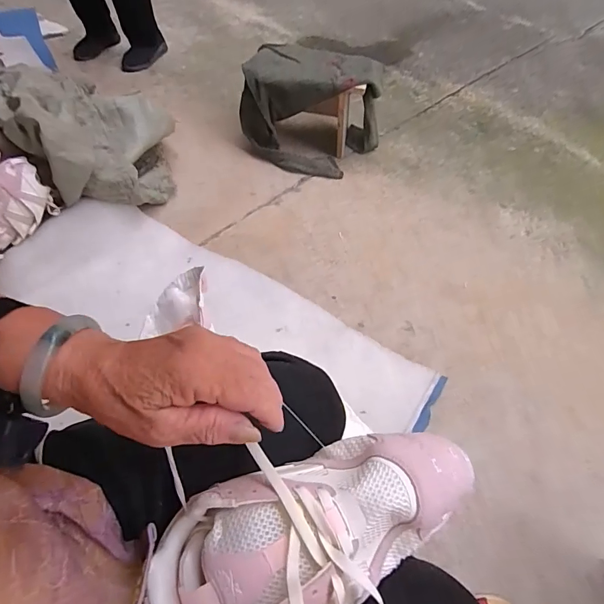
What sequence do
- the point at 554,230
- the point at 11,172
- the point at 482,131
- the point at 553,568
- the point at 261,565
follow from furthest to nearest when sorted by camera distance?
the point at 482,131
the point at 554,230
the point at 11,172
the point at 553,568
the point at 261,565

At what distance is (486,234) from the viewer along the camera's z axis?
1203mm

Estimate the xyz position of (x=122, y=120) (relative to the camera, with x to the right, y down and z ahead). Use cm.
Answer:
(-49.3, -49.5, 106.9)

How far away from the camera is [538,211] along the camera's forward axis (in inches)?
51.00

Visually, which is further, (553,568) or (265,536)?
(553,568)

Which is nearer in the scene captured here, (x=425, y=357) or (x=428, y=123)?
(x=425, y=357)

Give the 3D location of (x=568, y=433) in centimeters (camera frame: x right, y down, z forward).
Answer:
(54.5, 27.4, 88.9)

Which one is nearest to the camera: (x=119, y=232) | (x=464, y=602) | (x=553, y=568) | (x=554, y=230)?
(x=464, y=602)

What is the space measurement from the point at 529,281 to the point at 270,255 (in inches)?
26.59

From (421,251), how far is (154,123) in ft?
2.78

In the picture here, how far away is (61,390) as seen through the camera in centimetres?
21.5

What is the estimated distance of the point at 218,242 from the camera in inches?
42.73

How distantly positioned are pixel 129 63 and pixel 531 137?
152.2 centimetres

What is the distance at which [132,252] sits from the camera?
3.347ft

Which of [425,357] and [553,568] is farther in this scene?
[425,357]

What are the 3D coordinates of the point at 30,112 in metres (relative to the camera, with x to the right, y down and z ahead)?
(-0.583, -0.405, 0.819)

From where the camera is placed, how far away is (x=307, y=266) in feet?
3.43

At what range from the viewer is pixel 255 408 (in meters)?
0.23

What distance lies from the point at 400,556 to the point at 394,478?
66 mm

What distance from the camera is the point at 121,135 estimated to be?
1061mm

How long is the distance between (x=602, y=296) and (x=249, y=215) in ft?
3.08

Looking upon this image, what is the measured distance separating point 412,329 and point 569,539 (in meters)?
0.47

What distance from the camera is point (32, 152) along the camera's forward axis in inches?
35.29
